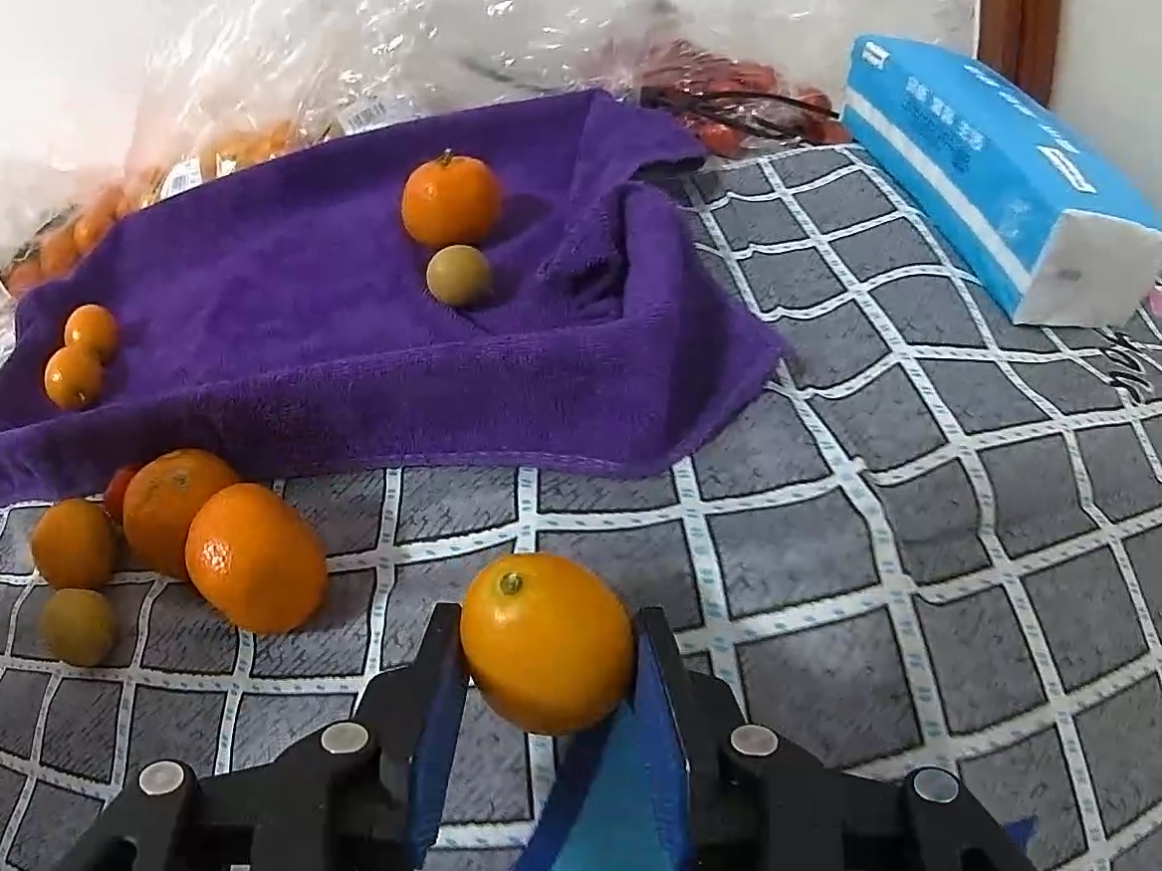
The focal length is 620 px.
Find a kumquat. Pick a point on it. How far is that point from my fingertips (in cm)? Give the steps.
Where the fingertips would meet: at (554, 637), depth ~ 12.9 cm
Kumquat: at (546, 655), depth ~ 9.9 cm
Forward = object depth - fingertip depth = 9.9 - 12.9 = -3.0 cm
Right of the fingertips ~ -0.2 cm
Down from the fingertips ~ -0.5 cm
Distance = sqrt(forward**2 + right**2 + down**2) = sqrt((-3.0)**2 + (-0.2)**2 + (-0.5)**2) = 3.0 cm
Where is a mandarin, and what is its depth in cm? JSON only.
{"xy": [451, 200], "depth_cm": 22.9}
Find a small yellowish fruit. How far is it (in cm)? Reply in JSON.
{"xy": [459, 275], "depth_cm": 21.0}
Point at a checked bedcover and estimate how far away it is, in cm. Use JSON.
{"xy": [987, 588], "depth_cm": 12.0}
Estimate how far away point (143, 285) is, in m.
0.299
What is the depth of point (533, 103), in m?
0.276
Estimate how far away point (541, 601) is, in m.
0.102
